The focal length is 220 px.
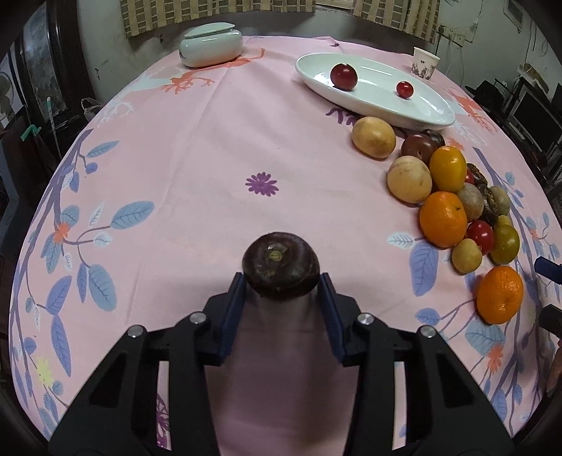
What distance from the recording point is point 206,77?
0.289 meters

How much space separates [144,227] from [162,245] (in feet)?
0.082

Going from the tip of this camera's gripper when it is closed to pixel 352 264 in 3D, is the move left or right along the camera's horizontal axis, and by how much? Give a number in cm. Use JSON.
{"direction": "right", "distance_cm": 4.8}

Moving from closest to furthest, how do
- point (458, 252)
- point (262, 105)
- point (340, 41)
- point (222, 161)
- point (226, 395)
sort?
1. point (226, 395)
2. point (458, 252)
3. point (222, 161)
4. point (262, 105)
5. point (340, 41)

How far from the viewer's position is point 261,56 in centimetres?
35.4

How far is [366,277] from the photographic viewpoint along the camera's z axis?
13.0 cm

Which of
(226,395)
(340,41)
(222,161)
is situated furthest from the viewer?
(340,41)

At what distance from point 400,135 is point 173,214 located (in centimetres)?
25.3

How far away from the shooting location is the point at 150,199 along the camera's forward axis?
15.6 cm

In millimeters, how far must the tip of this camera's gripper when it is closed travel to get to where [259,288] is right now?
26

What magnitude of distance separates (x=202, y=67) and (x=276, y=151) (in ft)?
1.075

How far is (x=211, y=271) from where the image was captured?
130 millimetres

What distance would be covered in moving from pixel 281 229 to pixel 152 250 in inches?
3.71

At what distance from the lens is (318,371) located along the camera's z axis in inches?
3.87

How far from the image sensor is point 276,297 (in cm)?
10.7

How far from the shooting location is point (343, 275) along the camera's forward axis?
0.131 m

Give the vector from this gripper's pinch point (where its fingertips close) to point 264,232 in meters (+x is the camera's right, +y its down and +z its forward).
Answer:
(-0.011, -0.028, 0.016)

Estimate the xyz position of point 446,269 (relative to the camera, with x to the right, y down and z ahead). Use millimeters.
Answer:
(132, 38, 132)

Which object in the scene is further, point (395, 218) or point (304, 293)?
point (395, 218)

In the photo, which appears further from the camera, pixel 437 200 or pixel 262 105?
pixel 262 105

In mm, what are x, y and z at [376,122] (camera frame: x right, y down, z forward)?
(92, -97, 177)

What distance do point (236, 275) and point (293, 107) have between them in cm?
20.9

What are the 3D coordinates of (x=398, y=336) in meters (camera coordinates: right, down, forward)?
(0.048, 0.046, 0.069)

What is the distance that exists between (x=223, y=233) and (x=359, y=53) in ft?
1.847

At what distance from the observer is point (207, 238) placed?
14.2 cm

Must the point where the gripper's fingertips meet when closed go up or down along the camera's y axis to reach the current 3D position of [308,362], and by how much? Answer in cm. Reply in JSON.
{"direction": "down", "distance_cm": 4.3}
